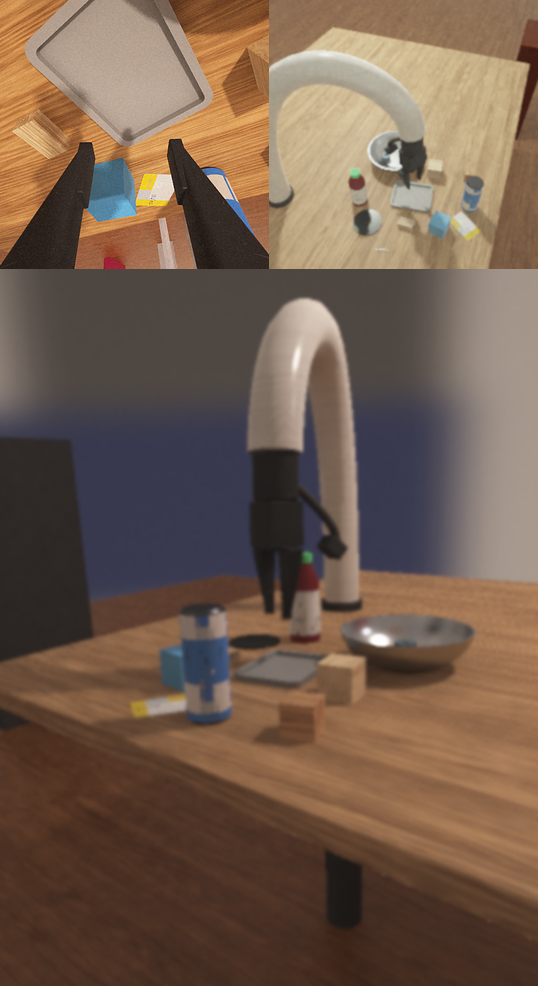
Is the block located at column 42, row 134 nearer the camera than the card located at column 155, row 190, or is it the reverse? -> the block
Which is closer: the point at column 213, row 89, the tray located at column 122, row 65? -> the tray located at column 122, row 65
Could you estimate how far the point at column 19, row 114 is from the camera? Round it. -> 19 centimeters
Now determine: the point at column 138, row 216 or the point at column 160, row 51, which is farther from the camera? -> the point at column 138, row 216
